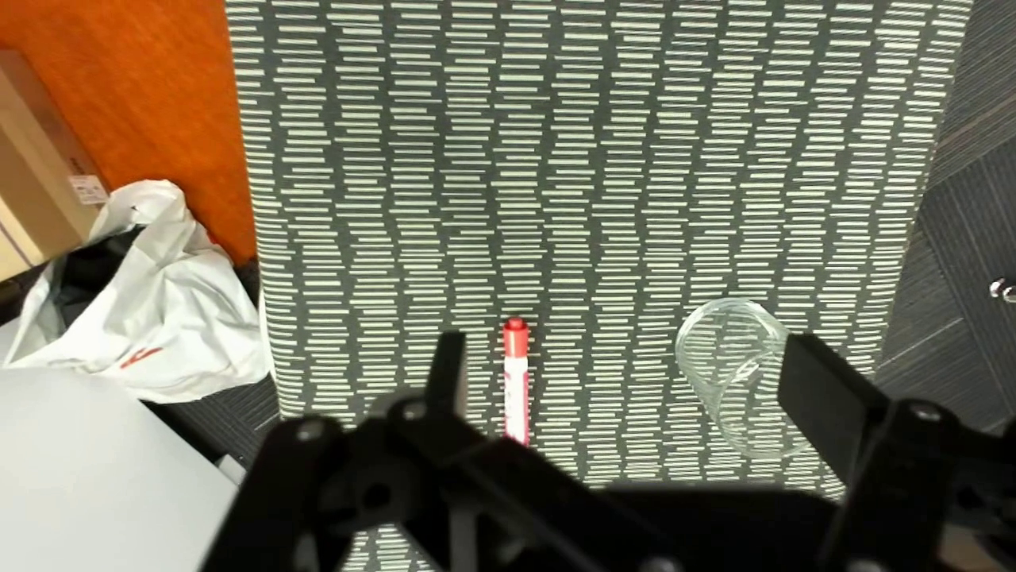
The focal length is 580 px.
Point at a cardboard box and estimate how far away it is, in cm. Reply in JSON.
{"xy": [51, 181], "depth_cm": 80.7}
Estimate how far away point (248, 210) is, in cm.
92.1
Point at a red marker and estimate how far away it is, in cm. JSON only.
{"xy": [517, 330], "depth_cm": 42.0}
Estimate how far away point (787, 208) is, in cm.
41.8
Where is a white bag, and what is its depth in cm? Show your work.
Position in the image: (163, 334)
Edge pixels: (130, 390), (178, 187)
Span in pixels = sqrt((178 - 130)^2 + (390 - 187)^2) = 209 px
Real span ≈ 32.2 cm
Depth = focal length * real span / span in pixels = 580 * 32.2 / 209 = 89.4 cm
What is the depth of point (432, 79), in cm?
36.8
